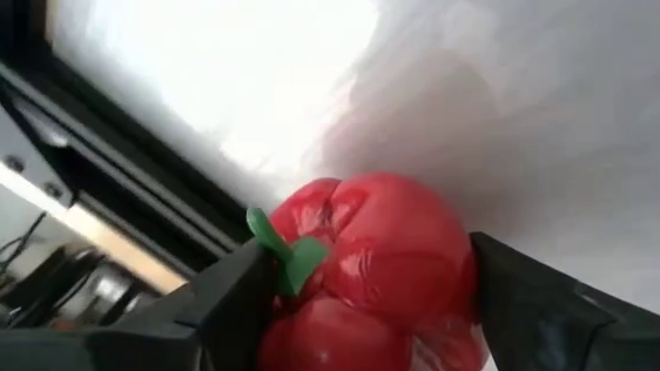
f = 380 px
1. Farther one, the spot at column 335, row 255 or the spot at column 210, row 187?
the spot at column 210, row 187
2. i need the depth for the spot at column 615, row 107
97mm
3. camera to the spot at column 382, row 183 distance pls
93mm
